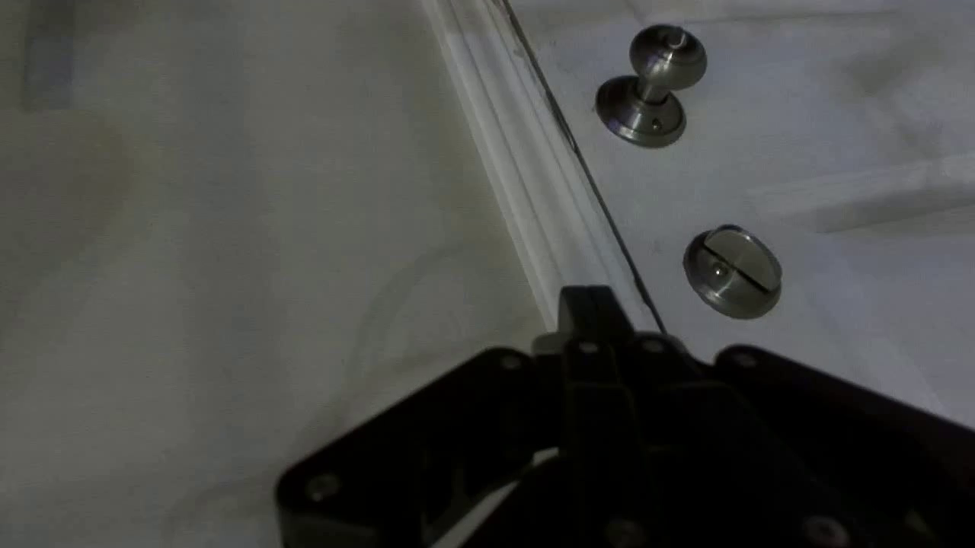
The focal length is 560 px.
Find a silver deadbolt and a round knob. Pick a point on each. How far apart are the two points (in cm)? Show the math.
Silver deadbolt: pixel (733, 271), depth ≈ 34.7 cm
Round knob: pixel (669, 58), depth ≈ 35.7 cm
Difference across the image ≈ 14.1 cm
Depth difference = 35.7 − 34.7 = 1.0 cm
Straight-line distance = √(difference across the image² + depth difference²) = √(14.1² + 1.0²) = 14.1 cm
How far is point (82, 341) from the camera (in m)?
0.26
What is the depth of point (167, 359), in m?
0.26
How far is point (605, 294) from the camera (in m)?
0.16
